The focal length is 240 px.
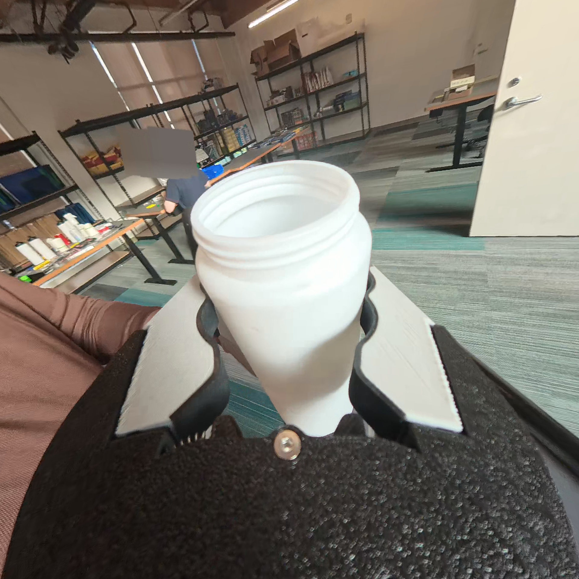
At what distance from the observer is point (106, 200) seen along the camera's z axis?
4.150 m

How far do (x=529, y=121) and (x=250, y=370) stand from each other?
2.151m

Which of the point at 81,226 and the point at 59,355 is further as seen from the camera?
the point at 81,226

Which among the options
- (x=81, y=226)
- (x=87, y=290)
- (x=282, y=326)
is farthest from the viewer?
(x=87, y=290)

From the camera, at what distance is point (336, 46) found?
4.958 metres

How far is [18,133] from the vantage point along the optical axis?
324.1 centimetres

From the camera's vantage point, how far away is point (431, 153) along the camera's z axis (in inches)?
147.09

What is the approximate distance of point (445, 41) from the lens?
4562 mm

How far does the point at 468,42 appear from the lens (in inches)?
174.66

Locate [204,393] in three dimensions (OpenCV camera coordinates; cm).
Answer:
(-2.3, 2.8, 6.6)

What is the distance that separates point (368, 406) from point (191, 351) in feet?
0.185

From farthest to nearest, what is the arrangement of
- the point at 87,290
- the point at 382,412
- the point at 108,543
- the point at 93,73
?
1. the point at 93,73
2. the point at 87,290
3. the point at 382,412
4. the point at 108,543

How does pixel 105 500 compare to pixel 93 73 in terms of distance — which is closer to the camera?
pixel 105 500

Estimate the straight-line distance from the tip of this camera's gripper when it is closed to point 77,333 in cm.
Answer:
40.9

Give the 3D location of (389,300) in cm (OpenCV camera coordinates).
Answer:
(4.3, 0.5, 10.3)

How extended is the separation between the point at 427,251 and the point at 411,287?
1.515ft

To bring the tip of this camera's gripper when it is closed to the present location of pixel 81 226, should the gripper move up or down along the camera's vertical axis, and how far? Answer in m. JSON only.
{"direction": "up", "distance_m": 0.604}

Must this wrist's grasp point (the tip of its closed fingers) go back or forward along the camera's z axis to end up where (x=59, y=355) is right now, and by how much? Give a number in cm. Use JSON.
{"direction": "forward", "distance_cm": 11.5}

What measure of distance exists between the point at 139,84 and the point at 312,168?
6.289m

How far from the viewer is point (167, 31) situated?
4.580 meters

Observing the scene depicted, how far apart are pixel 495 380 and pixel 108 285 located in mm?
4188

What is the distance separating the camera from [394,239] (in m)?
2.283

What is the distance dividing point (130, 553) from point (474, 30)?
23.383 ft

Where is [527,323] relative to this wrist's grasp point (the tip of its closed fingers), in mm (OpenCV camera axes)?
(1311, 199, 1186)

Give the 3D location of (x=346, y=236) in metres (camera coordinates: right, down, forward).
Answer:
(0.020, -0.018, 0.083)

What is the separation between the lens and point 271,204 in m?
0.112

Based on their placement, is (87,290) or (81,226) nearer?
(81,226)
